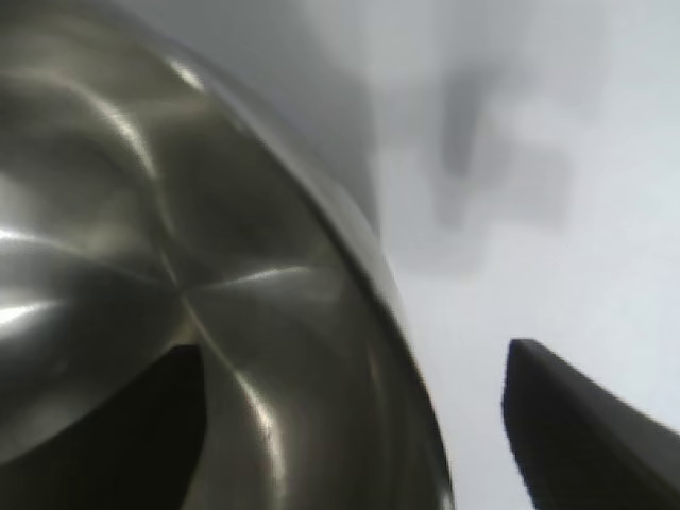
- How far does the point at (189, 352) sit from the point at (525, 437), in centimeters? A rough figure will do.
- About 7 cm.
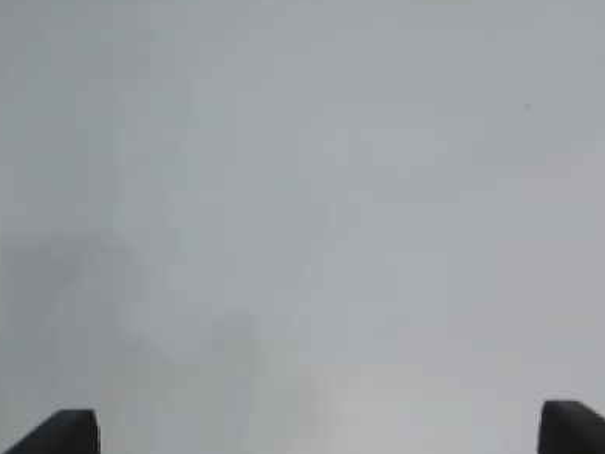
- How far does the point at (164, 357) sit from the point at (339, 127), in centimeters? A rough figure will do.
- About 18 cm.
